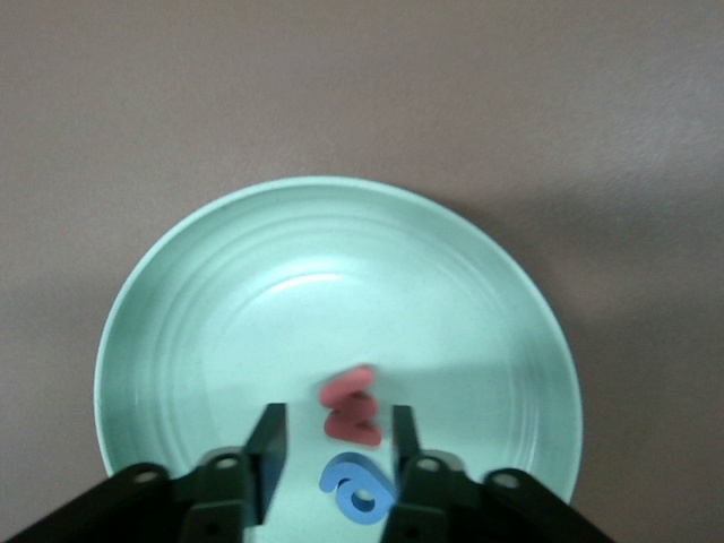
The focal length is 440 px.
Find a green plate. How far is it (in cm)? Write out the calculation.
Pixel: (298, 279)
Edges: (97, 359), (570, 359)
Apparent size = 570 - 97 = 473 px
Actual size ≈ 18.9 cm
Distance from the camera = focal length × actual size / apparent size = 440 × 18.9 / 473 = 17.6 cm
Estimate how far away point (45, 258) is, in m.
0.210
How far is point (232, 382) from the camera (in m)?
0.203
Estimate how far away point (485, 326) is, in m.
0.181
